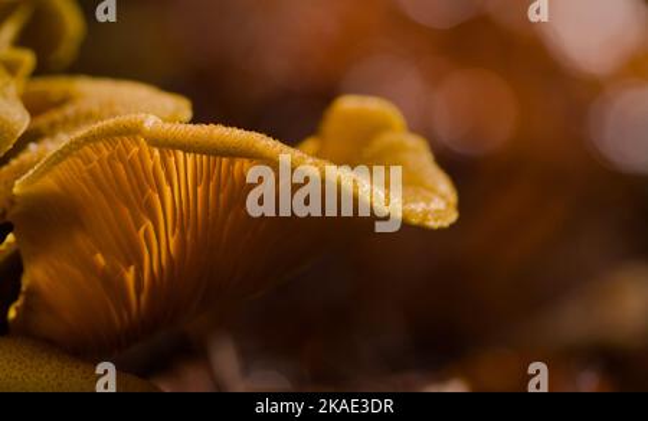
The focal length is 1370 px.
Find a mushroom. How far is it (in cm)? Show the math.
Location: (186, 218)
Edge pixels: (26, 266), (428, 149)
Span in the image = √((428 − 26)² + (266 − 149)²) = 419 px
Physical span ≈ 4.8 cm
Depth = focal length × physical span / span in the image = 1370 × 4.8 / 419 = 15.7 cm
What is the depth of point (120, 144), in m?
0.146
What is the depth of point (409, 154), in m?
0.176
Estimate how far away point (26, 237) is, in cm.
15.6
